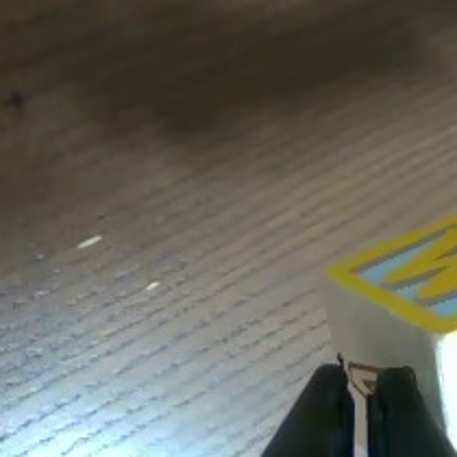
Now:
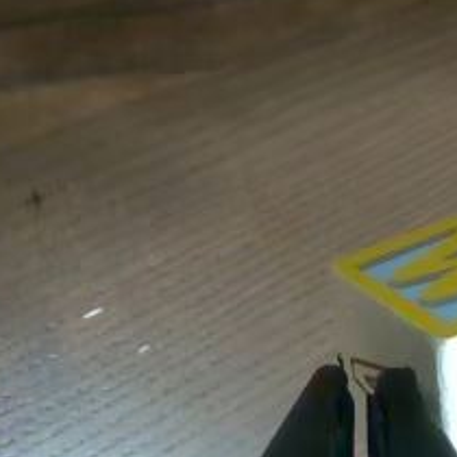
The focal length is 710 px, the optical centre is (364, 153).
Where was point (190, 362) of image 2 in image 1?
[208, 302]
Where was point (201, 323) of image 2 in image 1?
[220, 256]
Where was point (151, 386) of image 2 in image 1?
[161, 330]
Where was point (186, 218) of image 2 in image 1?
[202, 130]
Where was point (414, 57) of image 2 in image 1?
out of view
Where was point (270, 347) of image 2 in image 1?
[302, 285]
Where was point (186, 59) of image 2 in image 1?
out of view
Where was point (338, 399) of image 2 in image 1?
on the gripper
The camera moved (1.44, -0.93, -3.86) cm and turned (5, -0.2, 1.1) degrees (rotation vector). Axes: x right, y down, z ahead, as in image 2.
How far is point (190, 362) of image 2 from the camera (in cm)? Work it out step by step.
In image 1: (208, 302)
Lens distortion: small
With the camera's turn undone = (208, 302) rotated by (-5, 0.2, -1.1) degrees = (211, 371)
Parallax in x = 211 - 190 = 21 px
Pixels from centre = 211 - 364 = -153 px
Depth = (focal length * move right - pixels from centre * move ahead) / parallax = (710 * 1.44 - (-153) * (-3.86)) / 21 = (1022.4 - 590.58) / 21 = 431.82 / 21 = 20.6 cm
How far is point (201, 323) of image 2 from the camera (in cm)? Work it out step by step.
In image 1: (220, 256)
Lens distortion: small
With the camera's turn undone = (220, 256) rotated by (-5, 0.2, -1.1) degrees = (223, 323)
Parallax in x = 223 - 201 = 22 px
Pixels from centre = 223 - 364 = -141 px
Depth = (focal length * move right - pixels from centre * move ahead) / parallax = (710 * 1.44 - (-141) * (-3.86)) / 22 = (1022.4 - 544.26) / 22 = 478.14 / 22 = 21.7 cm
